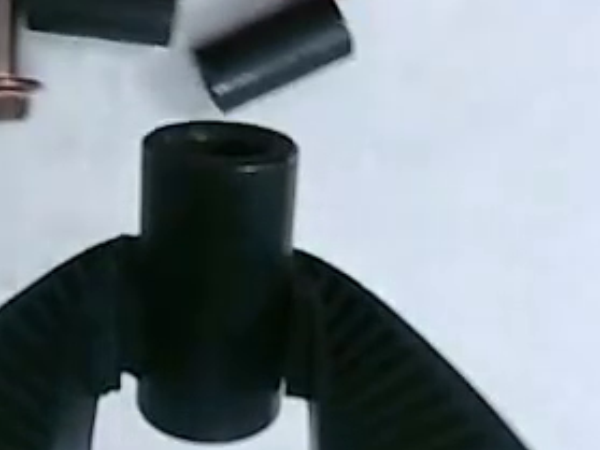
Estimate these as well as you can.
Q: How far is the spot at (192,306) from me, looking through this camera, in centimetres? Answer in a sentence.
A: The spot at (192,306) lies at roughly 12.5 centimetres from the camera.
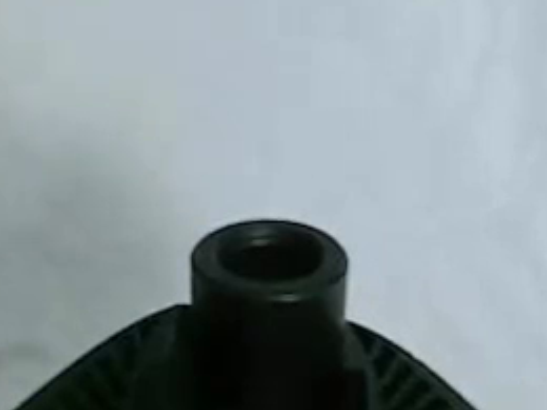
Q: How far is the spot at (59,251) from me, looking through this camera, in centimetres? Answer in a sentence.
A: The spot at (59,251) lies at roughly 18.8 centimetres from the camera.
